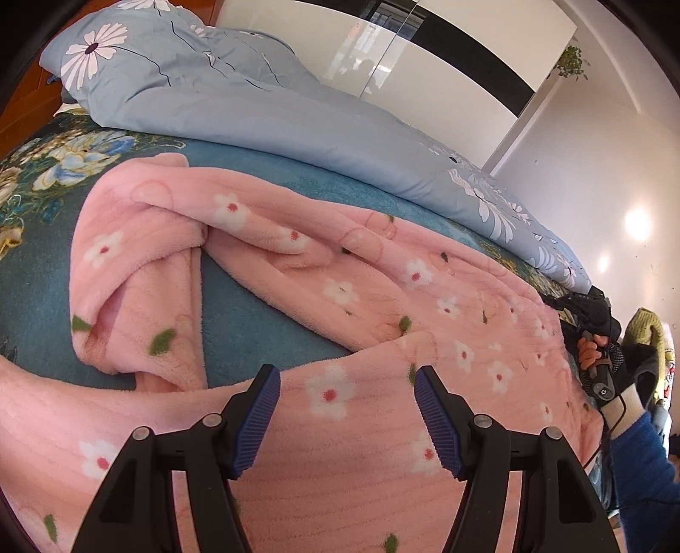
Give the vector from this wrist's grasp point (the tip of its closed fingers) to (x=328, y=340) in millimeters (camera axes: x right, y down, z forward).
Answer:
(-12, -4, 68)

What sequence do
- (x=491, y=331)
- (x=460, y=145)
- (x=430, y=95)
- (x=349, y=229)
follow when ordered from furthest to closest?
(x=460, y=145) > (x=430, y=95) > (x=491, y=331) > (x=349, y=229)

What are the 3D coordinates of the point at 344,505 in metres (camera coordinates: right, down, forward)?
(0.000, 0.116, 0.114)

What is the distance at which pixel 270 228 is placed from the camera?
7.68 inches

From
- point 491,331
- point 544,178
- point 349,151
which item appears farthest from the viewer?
point 544,178

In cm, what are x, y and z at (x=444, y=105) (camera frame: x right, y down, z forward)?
(65.1, -125.5, 125.0)

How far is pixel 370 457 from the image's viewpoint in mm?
135

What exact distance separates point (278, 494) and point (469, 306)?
27.6 centimetres

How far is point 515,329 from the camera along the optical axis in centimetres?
29.9

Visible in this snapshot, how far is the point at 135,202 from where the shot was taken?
0.131 metres

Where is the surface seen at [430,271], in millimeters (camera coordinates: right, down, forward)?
(92, -30, 268)

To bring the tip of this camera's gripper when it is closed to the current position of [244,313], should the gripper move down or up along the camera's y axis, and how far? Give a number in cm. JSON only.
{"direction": "up", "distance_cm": 2.4}

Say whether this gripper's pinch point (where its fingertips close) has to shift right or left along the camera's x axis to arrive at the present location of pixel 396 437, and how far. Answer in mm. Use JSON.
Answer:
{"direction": "right", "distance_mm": 34}

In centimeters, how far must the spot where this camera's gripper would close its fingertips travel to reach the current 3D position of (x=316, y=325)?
6.9

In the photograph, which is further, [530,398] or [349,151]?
[349,151]

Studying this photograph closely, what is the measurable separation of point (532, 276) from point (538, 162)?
9.035 ft

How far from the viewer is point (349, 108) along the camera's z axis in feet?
2.225

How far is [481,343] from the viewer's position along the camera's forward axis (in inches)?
9.87

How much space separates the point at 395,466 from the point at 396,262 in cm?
18.2

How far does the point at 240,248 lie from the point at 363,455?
175 mm

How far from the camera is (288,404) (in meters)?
0.131

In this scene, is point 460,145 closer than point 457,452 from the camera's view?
No

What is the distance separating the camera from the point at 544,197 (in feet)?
6.571

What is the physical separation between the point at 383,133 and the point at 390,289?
0.477 m

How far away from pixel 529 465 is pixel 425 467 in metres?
0.105

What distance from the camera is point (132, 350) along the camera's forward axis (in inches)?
3.89

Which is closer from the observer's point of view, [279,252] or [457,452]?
[457,452]
